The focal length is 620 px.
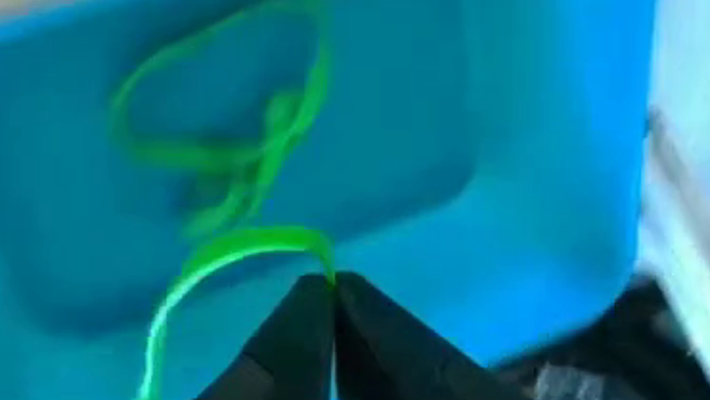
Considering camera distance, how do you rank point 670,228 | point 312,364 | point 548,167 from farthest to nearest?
point 670,228, point 548,167, point 312,364

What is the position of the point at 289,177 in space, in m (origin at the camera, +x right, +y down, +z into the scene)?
(-0.023, -0.008, 0.211)

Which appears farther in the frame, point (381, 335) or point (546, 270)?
point (546, 270)

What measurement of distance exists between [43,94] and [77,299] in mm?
70

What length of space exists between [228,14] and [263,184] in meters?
0.057

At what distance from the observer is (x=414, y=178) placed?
23.2 centimetres

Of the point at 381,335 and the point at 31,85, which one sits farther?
the point at 31,85

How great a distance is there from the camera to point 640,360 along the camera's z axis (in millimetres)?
266

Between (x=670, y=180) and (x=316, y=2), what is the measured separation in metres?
0.144

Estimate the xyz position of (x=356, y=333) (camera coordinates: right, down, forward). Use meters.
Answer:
(0.000, 0.018, 0.082)

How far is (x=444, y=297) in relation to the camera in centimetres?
21.1

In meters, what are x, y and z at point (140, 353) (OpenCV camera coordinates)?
(-0.075, 0.054, 0.210)

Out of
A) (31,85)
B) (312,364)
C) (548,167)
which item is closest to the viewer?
(312,364)

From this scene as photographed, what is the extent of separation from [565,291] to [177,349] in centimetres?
12.9

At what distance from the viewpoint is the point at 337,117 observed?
0.685 feet

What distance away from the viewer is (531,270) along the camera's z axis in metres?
0.209

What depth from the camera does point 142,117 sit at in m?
0.181

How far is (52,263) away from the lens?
18.7 cm

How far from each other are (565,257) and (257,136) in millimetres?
105

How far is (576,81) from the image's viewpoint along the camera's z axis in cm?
18.6

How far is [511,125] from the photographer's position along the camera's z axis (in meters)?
0.224

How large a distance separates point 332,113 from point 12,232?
10.8cm

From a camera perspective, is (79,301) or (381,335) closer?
(381,335)
